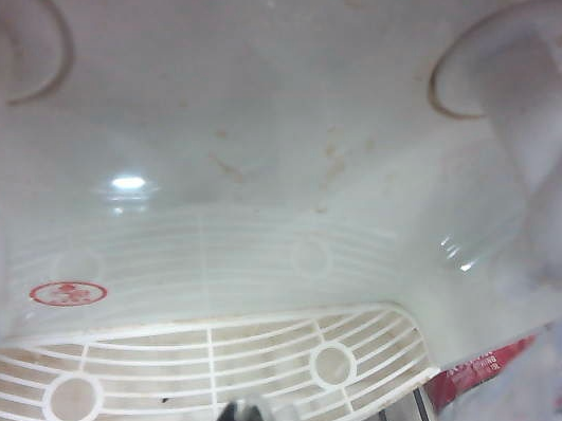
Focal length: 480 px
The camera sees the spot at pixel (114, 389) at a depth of 21.9 centimeters.
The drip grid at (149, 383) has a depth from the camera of 22.3 centimeters.
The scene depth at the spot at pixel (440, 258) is 20.8 centimeters.
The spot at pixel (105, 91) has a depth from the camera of 9.6 centimeters.
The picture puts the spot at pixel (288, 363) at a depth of 24.1 centimeters.
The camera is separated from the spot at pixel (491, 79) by 10.2 centimeters.
